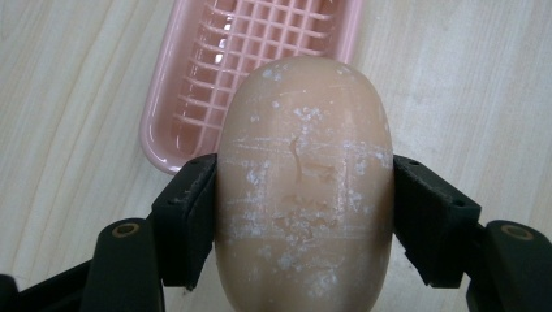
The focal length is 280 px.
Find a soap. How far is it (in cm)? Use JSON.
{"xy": [303, 213], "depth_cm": 7.3}
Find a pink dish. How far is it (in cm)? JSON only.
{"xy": [227, 35], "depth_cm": 15.1}
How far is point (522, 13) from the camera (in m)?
0.158
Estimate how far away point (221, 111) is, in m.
0.145
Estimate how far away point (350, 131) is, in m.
0.078
